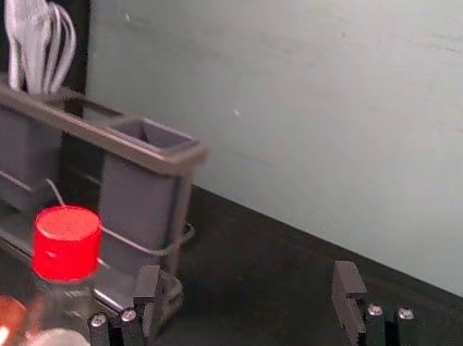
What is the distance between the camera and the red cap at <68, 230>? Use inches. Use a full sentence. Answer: The red cap at <68, 230> has a depth from the camera of 7.3 in.
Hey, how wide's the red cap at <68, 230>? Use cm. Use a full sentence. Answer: Side to side, the width of the red cap at <68, 230> is about 2.7 cm.
